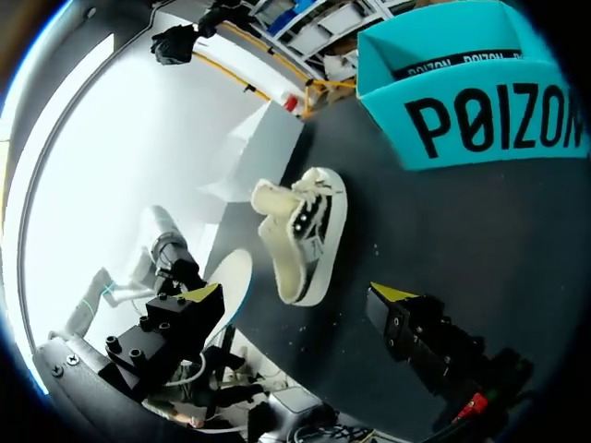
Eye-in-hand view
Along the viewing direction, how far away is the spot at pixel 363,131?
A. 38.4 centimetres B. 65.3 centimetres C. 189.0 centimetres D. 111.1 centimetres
A.
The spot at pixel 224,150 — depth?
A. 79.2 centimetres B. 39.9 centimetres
A.
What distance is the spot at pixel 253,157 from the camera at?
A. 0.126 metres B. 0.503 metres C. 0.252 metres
B.
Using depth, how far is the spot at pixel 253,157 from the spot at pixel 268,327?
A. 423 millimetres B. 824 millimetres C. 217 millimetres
A.
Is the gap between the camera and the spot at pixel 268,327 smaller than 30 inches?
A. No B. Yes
B.
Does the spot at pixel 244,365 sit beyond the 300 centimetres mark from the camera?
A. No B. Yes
A.
